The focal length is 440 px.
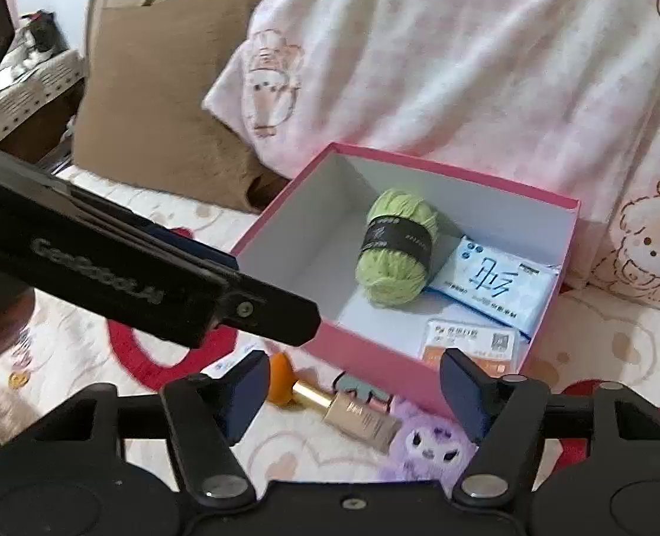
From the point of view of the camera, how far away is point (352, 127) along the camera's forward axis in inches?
18.86

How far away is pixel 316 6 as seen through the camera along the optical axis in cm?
41.8

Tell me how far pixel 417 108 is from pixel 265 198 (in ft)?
0.853

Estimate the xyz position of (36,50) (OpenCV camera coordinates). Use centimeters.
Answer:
(-111.1, -80.9, 124.2)

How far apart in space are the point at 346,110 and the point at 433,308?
23.5 cm

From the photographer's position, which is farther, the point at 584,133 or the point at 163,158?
the point at 163,158

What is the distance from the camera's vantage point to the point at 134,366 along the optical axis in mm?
482

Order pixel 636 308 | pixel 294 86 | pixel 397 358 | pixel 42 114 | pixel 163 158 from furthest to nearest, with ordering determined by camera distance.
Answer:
pixel 42 114, pixel 163 158, pixel 294 86, pixel 636 308, pixel 397 358

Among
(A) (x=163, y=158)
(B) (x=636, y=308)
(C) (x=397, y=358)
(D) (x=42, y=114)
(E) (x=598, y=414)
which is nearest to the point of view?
(E) (x=598, y=414)

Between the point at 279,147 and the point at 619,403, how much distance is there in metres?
0.508

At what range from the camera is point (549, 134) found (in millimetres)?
366

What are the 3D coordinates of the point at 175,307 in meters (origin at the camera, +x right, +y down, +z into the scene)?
(-0.038, 0.010, 0.104)

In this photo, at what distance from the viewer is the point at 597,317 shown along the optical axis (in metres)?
0.382

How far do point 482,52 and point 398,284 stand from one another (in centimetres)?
23.8

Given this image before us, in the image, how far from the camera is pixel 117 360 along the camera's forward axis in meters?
0.493

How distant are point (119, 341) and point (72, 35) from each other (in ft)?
4.378

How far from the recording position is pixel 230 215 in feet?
2.023

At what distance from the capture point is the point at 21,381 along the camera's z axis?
489 mm

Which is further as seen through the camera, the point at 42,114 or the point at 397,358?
the point at 42,114

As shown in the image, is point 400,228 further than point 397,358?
Yes

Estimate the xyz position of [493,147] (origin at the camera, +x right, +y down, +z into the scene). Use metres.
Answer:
(0.163, -0.121, 0.411)

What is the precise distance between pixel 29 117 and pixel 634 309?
1.721 m

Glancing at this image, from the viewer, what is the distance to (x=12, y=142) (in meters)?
1.206
